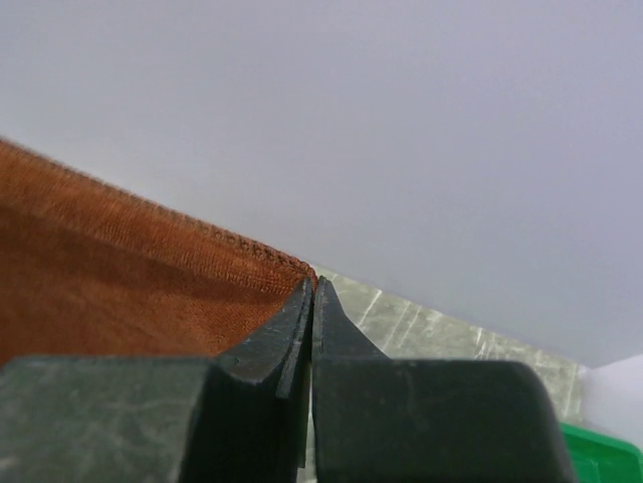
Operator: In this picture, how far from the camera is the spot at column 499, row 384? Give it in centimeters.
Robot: About 3.2cm.
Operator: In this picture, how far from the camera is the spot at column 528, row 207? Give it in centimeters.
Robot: About 37.6cm.
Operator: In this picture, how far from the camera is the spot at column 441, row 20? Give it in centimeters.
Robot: About 25.9cm.
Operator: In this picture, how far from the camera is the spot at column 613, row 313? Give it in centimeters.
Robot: About 47.8cm.
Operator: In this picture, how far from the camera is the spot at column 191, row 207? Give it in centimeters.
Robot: About 53.2cm.
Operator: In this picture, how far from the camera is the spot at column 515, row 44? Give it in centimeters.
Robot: About 25.9cm.
